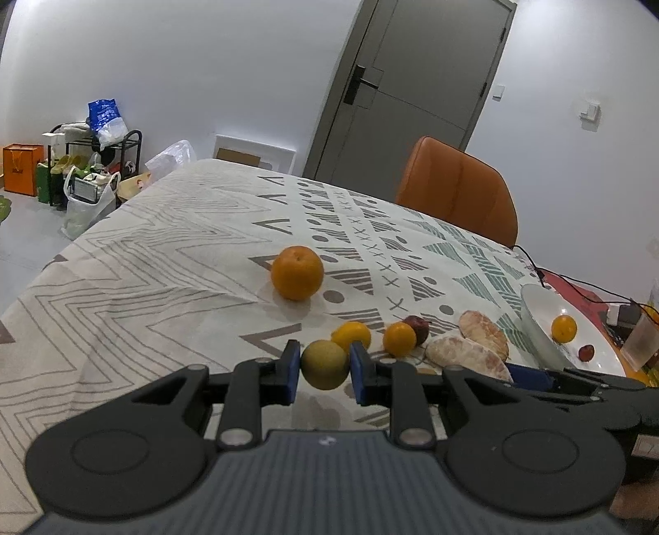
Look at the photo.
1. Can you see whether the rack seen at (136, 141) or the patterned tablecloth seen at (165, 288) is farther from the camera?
The rack is further.
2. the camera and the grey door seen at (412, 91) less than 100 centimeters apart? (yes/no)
No.
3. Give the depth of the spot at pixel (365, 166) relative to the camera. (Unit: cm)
Looks like 169.4 centimeters.
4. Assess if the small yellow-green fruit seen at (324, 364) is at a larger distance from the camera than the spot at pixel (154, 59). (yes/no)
No.
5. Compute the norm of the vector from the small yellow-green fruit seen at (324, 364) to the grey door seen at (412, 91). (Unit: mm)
I'd say 1776 millimeters.
